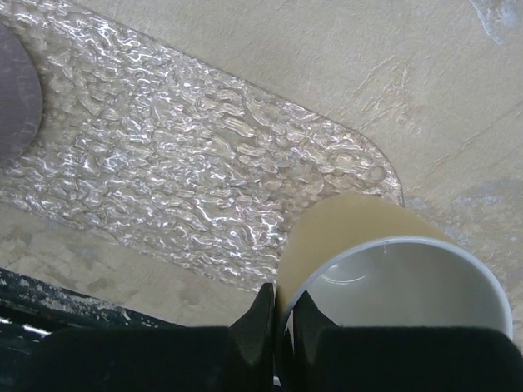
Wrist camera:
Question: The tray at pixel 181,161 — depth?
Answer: 20.8 cm.

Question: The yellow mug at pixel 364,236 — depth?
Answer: 11.0 cm.

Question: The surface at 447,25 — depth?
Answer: 18.3 cm.

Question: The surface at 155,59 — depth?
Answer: 19.3 cm.

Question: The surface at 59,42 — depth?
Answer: 19.2 cm.

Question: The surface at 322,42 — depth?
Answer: 18.8 cm.

